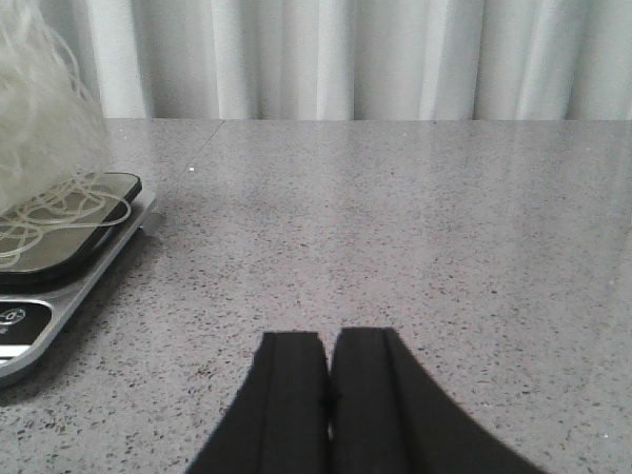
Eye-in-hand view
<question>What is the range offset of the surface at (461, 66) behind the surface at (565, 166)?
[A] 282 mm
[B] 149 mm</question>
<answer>B</answer>
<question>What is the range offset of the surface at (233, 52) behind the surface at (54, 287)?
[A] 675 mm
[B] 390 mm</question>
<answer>B</answer>
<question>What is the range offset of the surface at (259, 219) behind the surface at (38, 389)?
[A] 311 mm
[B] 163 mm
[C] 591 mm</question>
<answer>B</answer>
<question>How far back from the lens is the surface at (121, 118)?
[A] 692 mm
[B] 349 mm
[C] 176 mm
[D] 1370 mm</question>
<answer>A</answer>
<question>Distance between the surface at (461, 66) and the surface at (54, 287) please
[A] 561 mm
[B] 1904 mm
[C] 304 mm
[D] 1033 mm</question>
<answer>A</answer>
